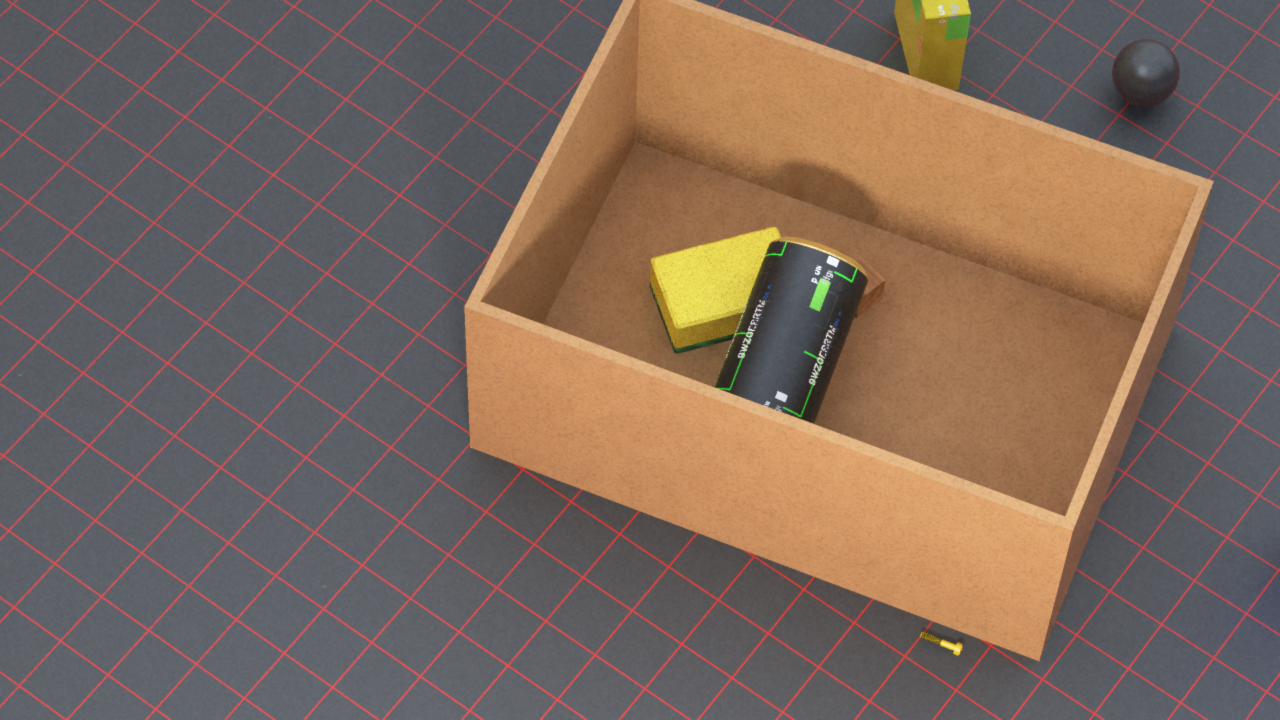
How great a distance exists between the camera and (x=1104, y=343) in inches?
93.40

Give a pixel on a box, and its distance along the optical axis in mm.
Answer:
(934,38), 2416 mm

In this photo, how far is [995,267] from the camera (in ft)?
7.863

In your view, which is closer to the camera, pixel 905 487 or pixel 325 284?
pixel 905 487

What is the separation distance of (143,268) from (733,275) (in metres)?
0.382

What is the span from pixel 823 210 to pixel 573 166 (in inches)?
8.08

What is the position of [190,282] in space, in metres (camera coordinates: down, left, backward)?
(-0.050, 0.290, -2.386)

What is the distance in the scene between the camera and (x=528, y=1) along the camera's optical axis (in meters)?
2.505

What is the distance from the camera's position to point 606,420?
2227mm

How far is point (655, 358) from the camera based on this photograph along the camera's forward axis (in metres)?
2.360

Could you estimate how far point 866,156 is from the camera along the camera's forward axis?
2.351 meters

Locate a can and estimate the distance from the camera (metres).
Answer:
(793, 327), 2.276 metres

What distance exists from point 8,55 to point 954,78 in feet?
2.073

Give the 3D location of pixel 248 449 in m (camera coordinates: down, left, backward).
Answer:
(0.056, 0.246, -2.324)

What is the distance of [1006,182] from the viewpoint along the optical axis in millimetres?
2313

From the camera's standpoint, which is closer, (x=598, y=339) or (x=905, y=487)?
(x=905, y=487)

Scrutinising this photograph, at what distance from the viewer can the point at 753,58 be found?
231.2 centimetres

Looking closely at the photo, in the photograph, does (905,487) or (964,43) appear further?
(964,43)

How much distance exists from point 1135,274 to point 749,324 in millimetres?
253
